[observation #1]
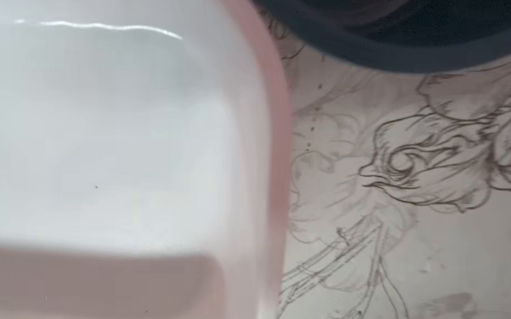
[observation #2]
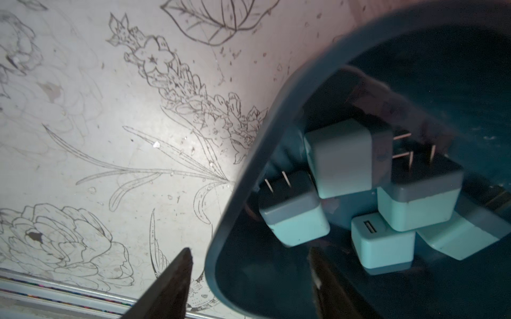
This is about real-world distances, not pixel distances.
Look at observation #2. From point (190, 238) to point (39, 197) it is 13.2 centimeters.
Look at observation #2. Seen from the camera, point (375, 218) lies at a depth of 14.7 centimeters.
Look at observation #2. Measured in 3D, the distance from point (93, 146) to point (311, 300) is 19.9 centimeters.
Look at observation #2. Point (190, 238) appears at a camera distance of 17.8 centimeters.
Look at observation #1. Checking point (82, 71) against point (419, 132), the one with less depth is point (82, 71).
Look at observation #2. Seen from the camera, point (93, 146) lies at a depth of 13.3 centimeters.
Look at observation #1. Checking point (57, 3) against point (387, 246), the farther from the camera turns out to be point (387, 246).
